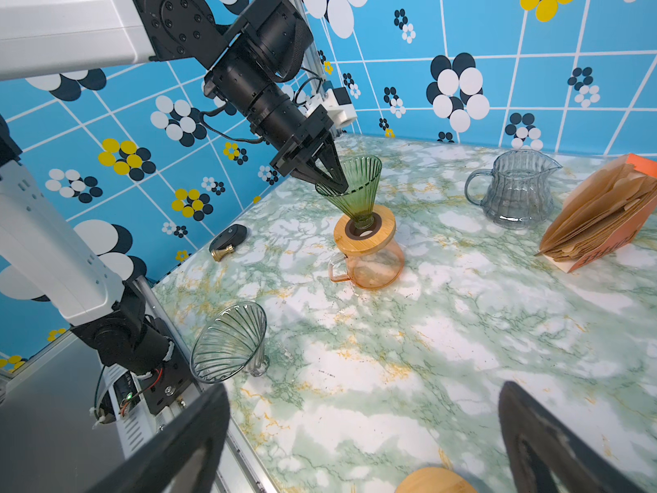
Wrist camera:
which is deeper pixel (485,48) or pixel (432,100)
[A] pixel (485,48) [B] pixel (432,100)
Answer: B
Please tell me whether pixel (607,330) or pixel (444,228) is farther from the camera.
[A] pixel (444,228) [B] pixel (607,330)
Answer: A
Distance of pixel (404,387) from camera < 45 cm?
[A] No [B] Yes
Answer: B
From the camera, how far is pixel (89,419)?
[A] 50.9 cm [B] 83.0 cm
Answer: A
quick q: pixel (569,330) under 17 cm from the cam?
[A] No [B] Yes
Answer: A
